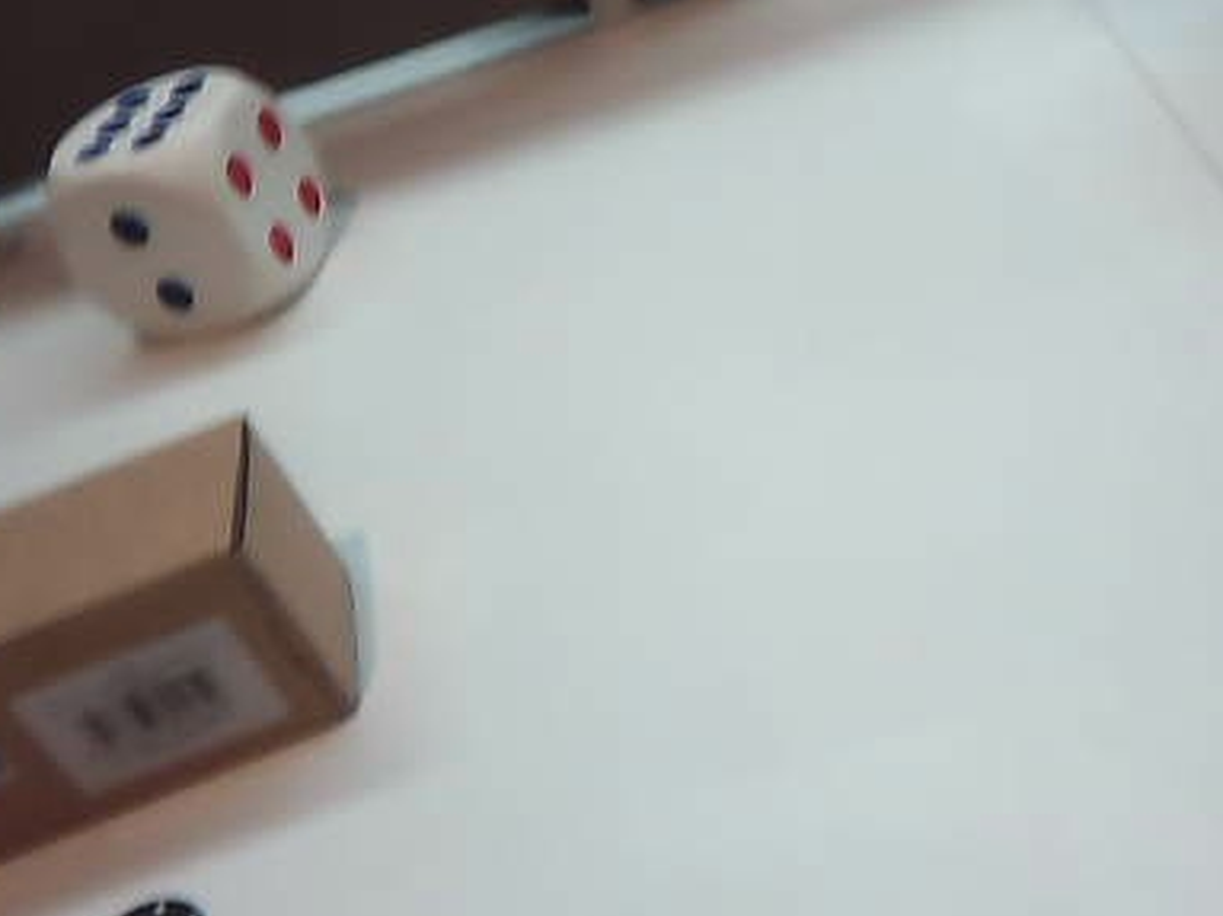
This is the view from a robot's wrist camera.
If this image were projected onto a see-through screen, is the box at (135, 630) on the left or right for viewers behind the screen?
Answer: Right
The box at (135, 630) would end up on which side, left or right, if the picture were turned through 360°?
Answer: Left
